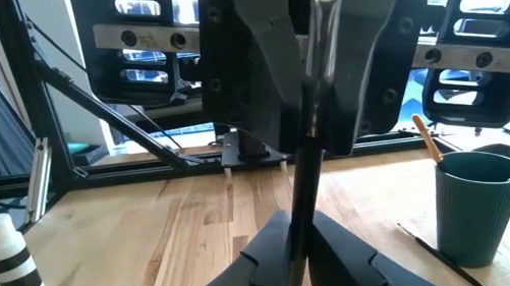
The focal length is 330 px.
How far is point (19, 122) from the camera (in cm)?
285.2
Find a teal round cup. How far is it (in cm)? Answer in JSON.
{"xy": [477, 207], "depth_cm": 31.5}
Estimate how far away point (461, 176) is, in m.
0.366
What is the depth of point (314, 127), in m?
0.080
